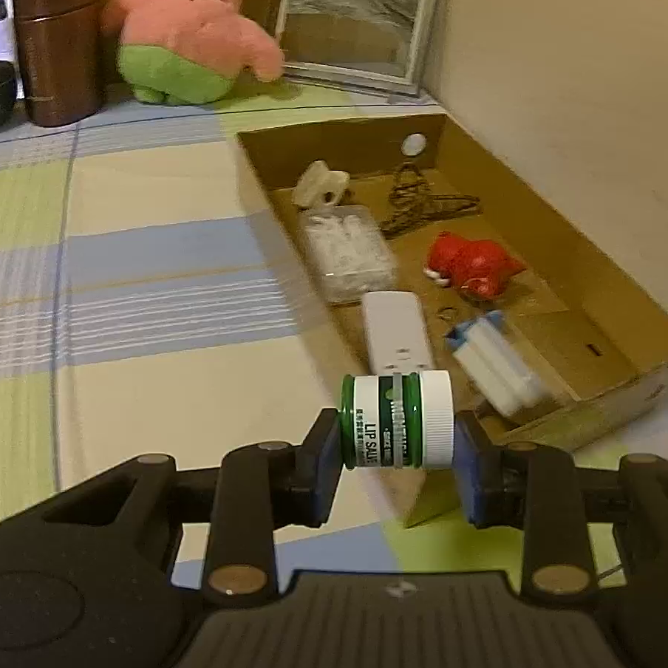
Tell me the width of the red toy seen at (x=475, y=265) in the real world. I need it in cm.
4.5 cm
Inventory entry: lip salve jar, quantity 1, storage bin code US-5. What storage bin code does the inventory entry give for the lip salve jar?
The storage bin code is US-5.
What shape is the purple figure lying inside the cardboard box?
The figure is red, not purple.
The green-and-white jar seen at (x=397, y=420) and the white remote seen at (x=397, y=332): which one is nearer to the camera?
the green-and-white jar
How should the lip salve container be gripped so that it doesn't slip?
Gently but firmly around its sides.
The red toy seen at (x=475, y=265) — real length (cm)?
6.6 cm
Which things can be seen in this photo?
A lip salve jar held in a gripper, an open cardboard box of small items including a red figure and a white remote-like device, a plush toy, a brown canister and a picture frame on a checked cloth.
